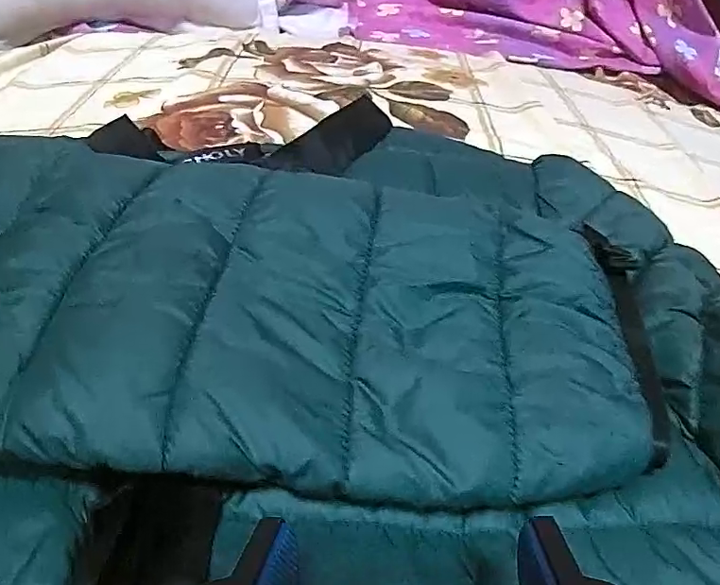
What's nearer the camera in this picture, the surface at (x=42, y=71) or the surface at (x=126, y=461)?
That would be the surface at (x=126, y=461).

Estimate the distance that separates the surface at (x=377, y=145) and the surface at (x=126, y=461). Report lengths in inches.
It comes to 8.6 inches.

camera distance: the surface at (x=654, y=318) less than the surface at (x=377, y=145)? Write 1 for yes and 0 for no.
1

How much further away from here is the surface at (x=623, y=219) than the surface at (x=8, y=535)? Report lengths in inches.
5.5 inches behind.

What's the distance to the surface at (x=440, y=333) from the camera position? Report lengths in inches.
I'd say 7.5 inches.

